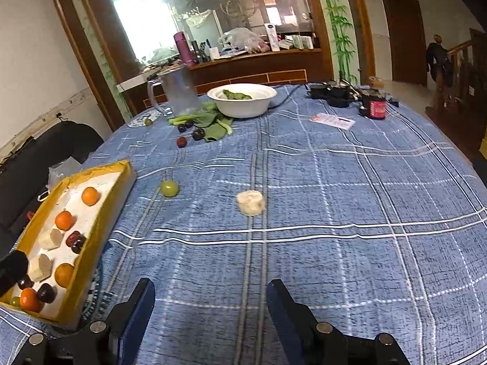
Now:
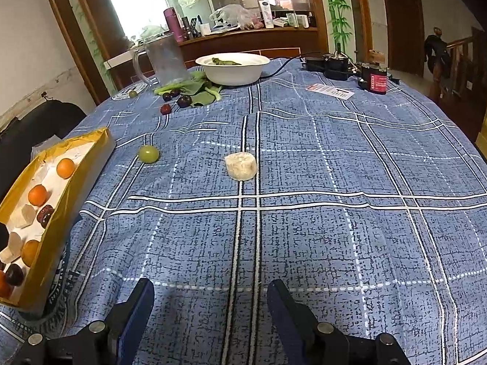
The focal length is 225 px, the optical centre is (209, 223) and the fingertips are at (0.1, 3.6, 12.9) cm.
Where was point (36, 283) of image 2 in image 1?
[72, 303]
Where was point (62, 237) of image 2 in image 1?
[93, 262]
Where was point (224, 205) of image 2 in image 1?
[237, 238]
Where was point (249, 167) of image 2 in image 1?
[258, 205]
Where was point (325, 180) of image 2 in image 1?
[322, 214]
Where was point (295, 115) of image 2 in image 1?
[299, 150]
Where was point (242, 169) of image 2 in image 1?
[252, 206]
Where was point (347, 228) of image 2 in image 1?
[338, 257]
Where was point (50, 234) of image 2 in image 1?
[84, 260]
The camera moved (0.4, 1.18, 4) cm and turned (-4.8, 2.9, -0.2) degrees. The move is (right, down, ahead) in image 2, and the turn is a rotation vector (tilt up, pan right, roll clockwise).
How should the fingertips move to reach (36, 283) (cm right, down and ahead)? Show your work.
Match in image 1: (72, 303)
Lens distortion: too large to triangulate
Depth by eye ~ 16.0 cm
Right of the camera ~ -16.4 cm
Down from the camera ~ 5.7 cm
From the fingertips = (right, down, depth) - fingertips = (-16.4, 5.7, 16.0) - (0.1, 3.6, 12.9) = (-16.5, 2.1, 3.1) cm
If I closed now, would that point be between the fingertips? no
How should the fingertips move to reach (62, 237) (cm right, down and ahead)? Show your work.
Match in image 1: (93, 262)
Lens distortion: too large to triangulate
Depth by eye ~ 20.4 cm
Right of the camera ~ -15.8 cm
Down from the camera ~ 1.5 cm
From the fingertips = (right, down, depth) - fingertips = (-15.8, 1.5, 20.4) - (0.1, 3.6, 12.9) = (-15.9, -2.1, 7.5) cm
If I closed now, would that point be between the fingertips? no
